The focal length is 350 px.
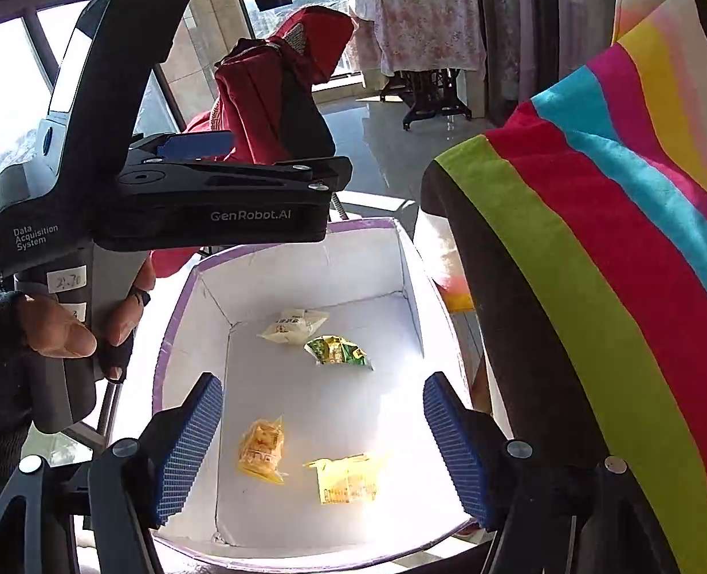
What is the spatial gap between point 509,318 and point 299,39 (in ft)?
3.282

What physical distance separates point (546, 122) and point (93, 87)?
0.895 ft

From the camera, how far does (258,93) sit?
539 millimetres

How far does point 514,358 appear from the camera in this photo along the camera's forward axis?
0.135 m

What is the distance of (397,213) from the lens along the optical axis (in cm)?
127.9

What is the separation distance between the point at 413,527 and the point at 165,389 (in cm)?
26.3

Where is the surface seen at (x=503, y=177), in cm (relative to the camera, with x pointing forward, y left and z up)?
(19.2, -9.2, 6.5)

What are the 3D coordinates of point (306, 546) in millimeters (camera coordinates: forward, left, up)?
(261, 38, -242)

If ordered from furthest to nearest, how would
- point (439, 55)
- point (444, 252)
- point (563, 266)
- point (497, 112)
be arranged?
point (497, 112)
point (439, 55)
point (444, 252)
point (563, 266)

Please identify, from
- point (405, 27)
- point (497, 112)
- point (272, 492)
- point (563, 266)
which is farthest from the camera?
point (497, 112)

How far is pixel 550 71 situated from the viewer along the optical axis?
106.4 cm

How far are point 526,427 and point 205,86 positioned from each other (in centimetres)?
185.2

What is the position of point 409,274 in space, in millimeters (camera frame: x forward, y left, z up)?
(379, -61, 13)

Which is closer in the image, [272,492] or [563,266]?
[563,266]

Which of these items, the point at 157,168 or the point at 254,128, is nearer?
the point at 157,168

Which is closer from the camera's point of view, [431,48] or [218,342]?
[218,342]

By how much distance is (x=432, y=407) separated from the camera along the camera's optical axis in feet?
0.357

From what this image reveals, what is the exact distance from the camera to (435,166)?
0.716 ft

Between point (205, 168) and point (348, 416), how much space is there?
295 millimetres

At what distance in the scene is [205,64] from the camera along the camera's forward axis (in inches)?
56.77

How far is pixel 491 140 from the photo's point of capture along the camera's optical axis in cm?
21.7

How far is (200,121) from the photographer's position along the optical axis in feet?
3.657

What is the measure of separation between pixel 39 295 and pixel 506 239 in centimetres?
20.0
